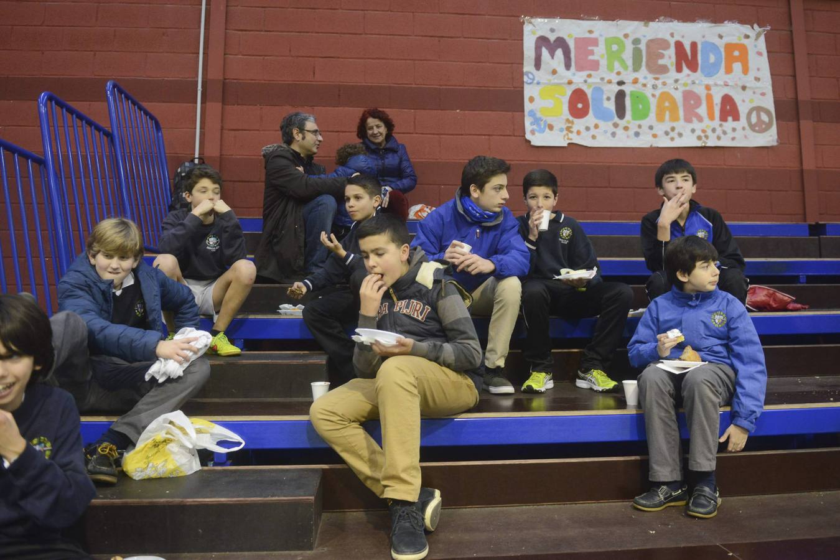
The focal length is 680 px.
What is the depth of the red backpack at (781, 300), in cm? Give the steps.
Opposite edges: (746, 305), (807, 305)
True span ≈ 33.8 cm
Apparent span = 807 - 746 = 61 px
Depth = focal length · true span / apparent span = 680 · 33.8 / 61 = 376.8 cm
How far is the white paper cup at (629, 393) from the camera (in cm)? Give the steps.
Opposite edges: (629, 379), (633, 408)
True span ≈ 11.5 cm
Apparent span = √((633 - 629)² + (408 - 379)²) = 29 px
Depth = focal length · true span / apparent span = 680 · 11.5 / 29 = 269.7 cm
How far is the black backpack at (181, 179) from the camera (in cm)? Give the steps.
Opposite edges: (194, 157), (171, 211)
True span ≈ 35.6 cm
Apparent span = √((194 - 171)² + (211 - 157)²) = 59 px
Depth = focal length · true span / apparent span = 680 · 35.6 / 59 = 410.3 cm
